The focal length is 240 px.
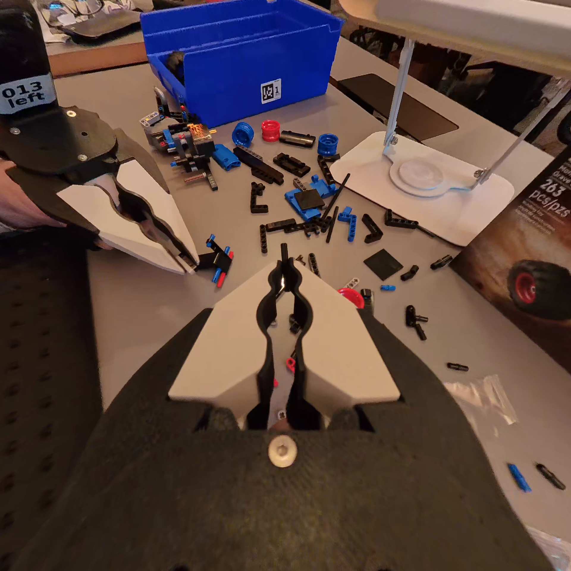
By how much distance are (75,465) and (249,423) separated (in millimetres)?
120

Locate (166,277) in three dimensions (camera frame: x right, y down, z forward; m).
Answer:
(-0.132, -0.009, 0.266)

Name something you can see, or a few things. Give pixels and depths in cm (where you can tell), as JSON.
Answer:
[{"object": "black axle", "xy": [283, 251]}, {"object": "small subassembly", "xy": [217, 261], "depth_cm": 25.3}]

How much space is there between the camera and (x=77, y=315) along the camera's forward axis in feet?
0.748

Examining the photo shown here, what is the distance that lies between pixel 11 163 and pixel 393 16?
36.9 cm

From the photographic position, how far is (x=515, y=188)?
34.0cm

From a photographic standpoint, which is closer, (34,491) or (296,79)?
(34,491)

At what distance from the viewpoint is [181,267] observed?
198mm

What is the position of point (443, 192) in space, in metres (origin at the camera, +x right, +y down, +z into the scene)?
(0.214, -0.126, 0.325)

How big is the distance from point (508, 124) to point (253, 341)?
243.1 centimetres

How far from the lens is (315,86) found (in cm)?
45.8

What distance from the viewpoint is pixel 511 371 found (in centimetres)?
21.6

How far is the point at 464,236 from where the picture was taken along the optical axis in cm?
29.1

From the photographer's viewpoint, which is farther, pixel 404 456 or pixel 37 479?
pixel 37 479

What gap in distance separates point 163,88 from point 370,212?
510 mm

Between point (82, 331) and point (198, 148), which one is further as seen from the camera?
point (198, 148)

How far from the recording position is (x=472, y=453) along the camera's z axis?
0.053 metres

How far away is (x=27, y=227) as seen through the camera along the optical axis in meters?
0.251
